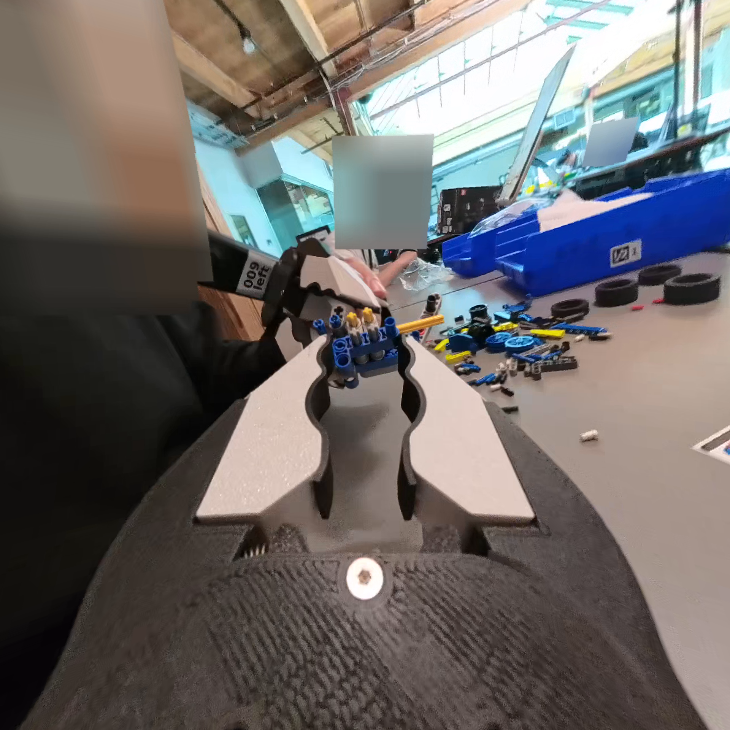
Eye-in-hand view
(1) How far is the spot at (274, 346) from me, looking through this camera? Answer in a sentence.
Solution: It's 255 mm away.
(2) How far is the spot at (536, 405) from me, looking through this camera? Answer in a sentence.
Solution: It's 271 mm away.
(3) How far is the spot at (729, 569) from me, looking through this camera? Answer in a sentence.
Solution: It's 131 mm away.
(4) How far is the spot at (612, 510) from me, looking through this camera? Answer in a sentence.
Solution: It's 170 mm away.
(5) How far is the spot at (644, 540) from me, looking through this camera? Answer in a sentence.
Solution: It's 152 mm away.
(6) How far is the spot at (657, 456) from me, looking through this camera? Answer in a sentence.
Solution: It's 190 mm away.
